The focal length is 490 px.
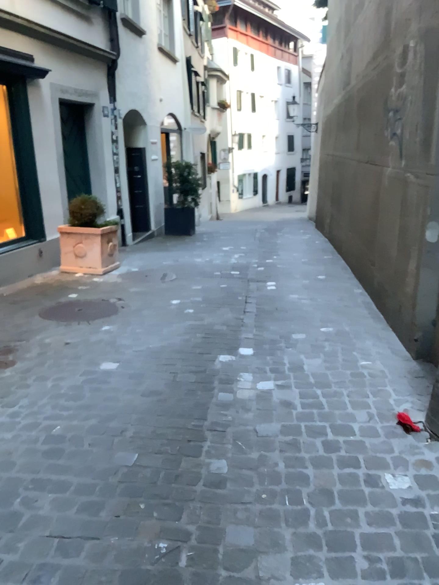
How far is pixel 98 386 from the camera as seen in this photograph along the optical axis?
2.80 m

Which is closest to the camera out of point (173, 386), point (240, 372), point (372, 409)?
point (372, 409)

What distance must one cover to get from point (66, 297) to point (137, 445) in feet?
9.30

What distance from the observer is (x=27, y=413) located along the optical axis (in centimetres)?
248

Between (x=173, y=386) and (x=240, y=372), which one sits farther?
(x=240, y=372)

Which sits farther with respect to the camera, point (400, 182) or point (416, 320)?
point (400, 182)

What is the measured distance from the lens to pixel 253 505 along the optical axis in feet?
5.95

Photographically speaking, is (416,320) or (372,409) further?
(416,320)

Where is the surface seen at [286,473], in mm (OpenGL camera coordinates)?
(275, -764, -1995)

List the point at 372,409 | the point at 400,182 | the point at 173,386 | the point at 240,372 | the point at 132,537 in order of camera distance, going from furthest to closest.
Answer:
the point at 400,182
the point at 240,372
the point at 173,386
the point at 372,409
the point at 132,537

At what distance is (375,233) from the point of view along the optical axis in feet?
14.0

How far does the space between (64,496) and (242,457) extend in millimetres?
744

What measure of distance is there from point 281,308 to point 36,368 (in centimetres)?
212

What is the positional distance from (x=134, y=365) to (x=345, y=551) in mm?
1821

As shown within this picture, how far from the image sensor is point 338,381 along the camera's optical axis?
2801 mm

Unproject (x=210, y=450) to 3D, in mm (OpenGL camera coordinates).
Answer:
(-37, -734, -2184)

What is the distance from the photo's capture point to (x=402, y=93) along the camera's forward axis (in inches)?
128

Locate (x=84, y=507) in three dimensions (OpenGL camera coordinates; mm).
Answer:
(-491, -812, -1791)

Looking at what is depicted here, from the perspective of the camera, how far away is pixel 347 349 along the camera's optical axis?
3266 millimetres

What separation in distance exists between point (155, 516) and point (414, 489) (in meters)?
0.98

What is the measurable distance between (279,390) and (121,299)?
234 cm

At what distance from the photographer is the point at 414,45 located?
304cm

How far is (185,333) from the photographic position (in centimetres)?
371
